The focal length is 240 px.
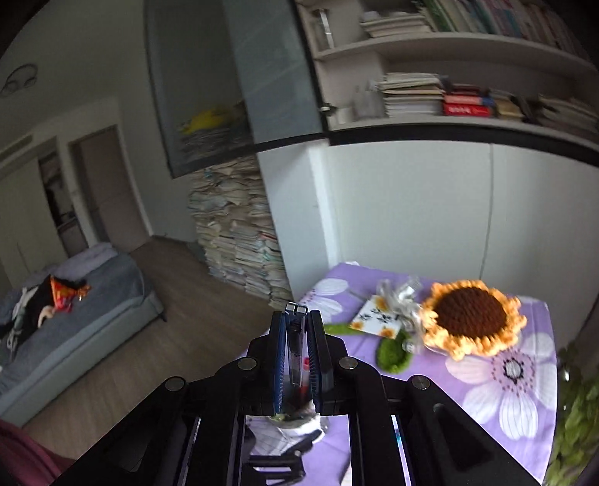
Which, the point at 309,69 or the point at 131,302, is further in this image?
the point at 131,302

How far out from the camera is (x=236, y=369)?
0.071 m

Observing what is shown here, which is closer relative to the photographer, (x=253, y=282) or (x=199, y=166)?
(x=199, y=166)

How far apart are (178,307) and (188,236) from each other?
122.1 centimetres

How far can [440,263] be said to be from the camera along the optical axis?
2.159ft

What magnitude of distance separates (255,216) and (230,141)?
627 mm

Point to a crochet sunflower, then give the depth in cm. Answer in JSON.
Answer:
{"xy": [470, 316], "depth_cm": 28.3}

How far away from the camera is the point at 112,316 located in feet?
3.331

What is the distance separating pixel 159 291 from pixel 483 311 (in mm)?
2089

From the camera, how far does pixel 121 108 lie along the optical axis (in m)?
2.463

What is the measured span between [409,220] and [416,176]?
0.139 metres

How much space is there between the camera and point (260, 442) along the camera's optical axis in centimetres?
24.4

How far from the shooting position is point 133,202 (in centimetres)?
309.5

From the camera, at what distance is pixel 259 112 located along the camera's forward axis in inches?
20.73

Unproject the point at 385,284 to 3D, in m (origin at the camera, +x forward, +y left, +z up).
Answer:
(0.423, -0.162, -0.076)

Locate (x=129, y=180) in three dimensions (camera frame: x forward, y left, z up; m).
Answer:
(2.984, 2.699, 1.040)

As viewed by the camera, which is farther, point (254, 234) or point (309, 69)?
point (254, 234)

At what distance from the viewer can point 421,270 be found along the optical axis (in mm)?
711

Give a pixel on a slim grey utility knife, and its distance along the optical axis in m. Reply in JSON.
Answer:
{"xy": [296, 339], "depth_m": 0.112}
